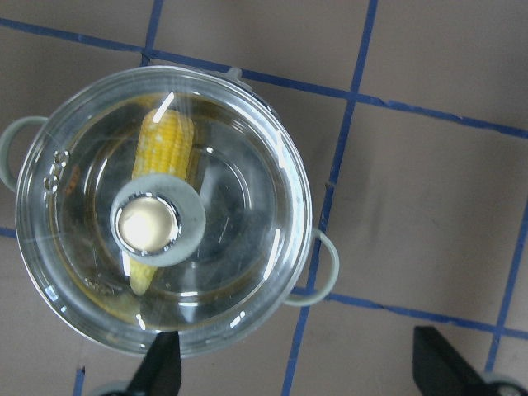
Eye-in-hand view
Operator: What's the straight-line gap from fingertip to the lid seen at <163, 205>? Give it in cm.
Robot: Something like 13.7cm.
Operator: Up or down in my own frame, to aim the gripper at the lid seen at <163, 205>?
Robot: In the gripper frame, the vertical direction toward the lid seen at <163, 205> is up.
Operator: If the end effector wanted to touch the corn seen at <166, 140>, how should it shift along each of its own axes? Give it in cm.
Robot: It's 10.4cm to the left, 9.3cm up and 19.8cm forward in the gripper's frame.
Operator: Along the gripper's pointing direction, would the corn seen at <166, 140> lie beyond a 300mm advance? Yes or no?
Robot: No
